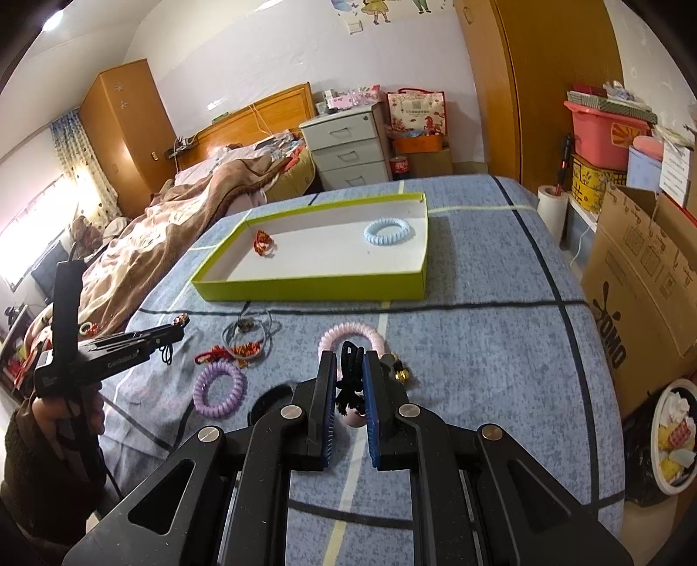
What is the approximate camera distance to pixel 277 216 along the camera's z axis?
37.6 centimetres

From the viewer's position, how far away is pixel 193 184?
61.72 inches

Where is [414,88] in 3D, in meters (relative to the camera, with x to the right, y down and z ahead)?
(0.416, -1.260, 1.264)

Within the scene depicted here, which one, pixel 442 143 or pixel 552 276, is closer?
pixel 552 276

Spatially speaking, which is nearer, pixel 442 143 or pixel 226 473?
pixel 226 473

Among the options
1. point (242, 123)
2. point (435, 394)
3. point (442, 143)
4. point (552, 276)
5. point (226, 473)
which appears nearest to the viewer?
point (226, 473)

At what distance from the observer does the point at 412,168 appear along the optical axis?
4.775 ft

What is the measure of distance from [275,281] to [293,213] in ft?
0.518

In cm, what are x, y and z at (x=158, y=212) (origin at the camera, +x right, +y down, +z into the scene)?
(-116.0, -49.7, 130.7)

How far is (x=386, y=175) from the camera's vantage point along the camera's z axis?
51.98 inches

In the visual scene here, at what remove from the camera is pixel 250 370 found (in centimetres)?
21.4

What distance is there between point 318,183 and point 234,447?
1.537 m

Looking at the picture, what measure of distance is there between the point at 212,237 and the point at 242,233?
138mm

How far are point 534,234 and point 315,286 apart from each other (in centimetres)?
24.1

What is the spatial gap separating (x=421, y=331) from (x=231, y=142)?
7.012 feet

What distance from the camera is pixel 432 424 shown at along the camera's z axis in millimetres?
71

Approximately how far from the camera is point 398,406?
0.267 ft

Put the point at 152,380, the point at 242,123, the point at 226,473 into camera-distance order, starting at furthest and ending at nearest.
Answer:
the point at 242,123, the point at 152,380, the point at 226,473

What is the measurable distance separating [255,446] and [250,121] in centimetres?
208.2

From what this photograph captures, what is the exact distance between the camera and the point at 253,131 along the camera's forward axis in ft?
5.264

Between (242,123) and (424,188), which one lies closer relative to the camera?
(424,188)

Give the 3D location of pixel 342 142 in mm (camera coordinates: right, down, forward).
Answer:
(-20, -767, 1216)

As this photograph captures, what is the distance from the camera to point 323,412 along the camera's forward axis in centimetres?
7.9
